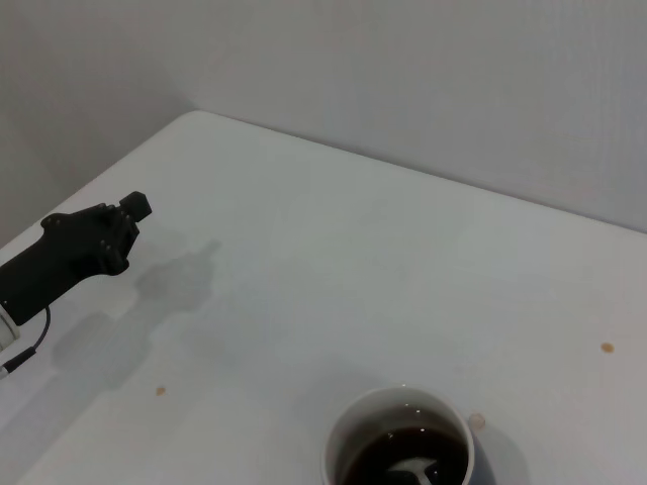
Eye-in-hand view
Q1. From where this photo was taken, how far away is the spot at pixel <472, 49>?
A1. approx. 458 mm

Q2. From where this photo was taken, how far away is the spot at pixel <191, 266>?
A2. approx. 602 mm

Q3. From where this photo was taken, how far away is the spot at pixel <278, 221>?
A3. approx. 618 mm

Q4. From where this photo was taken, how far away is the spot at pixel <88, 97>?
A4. approx. 976 mm

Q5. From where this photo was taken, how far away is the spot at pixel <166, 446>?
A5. approx. 461 mm

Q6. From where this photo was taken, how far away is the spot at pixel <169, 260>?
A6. approx. 618 mm

